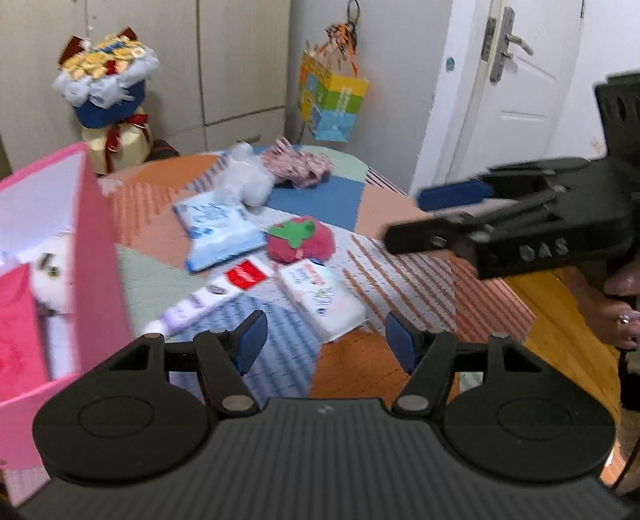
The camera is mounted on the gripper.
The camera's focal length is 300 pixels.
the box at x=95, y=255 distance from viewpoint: 187 millimetres
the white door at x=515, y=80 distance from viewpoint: 638 millimetres
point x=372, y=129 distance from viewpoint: 782 millimetres
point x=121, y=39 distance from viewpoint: 451 millimetres
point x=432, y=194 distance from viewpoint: 195 millimetres
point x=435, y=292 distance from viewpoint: 288 millimetres
